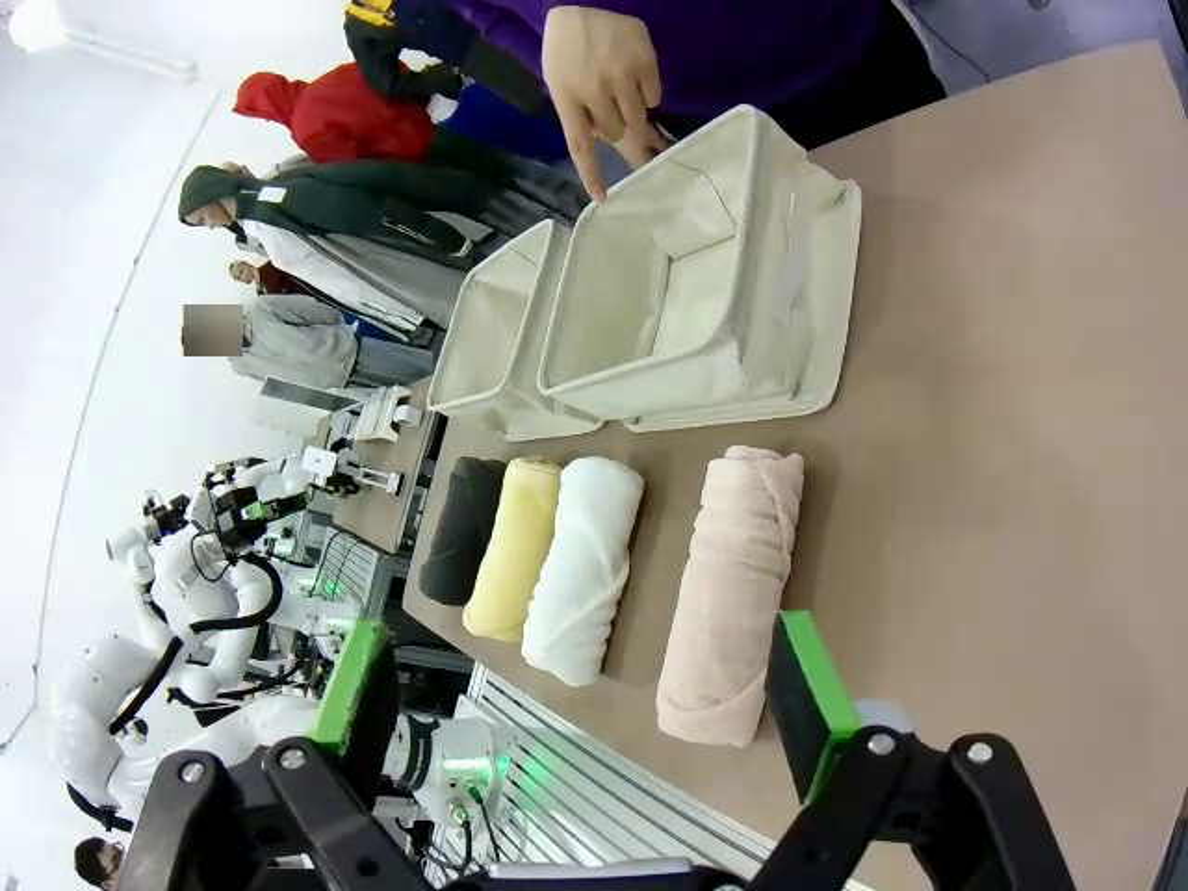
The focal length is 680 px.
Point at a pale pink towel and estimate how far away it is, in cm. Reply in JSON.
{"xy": [745, 533], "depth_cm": 46.0}
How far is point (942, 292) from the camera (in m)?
0.436
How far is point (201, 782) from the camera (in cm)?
8.1
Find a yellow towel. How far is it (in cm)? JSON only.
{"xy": [496, 611], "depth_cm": 74.7}
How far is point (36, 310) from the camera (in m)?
3.752
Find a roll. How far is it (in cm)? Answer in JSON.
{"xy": [587, 565], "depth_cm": 61.5}
